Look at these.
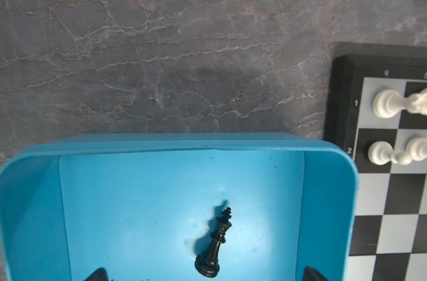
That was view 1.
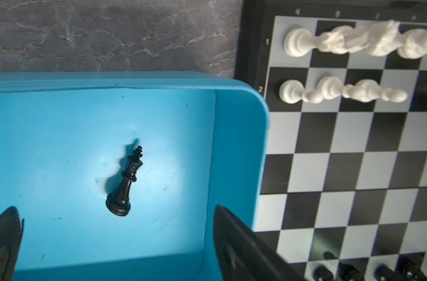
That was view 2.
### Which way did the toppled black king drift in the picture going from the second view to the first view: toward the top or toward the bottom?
toward the bottom

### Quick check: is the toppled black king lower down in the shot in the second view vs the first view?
no

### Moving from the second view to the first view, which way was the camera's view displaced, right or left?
left

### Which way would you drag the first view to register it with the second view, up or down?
up

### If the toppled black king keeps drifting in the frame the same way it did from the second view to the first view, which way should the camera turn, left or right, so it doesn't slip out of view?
right

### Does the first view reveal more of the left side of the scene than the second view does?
yes

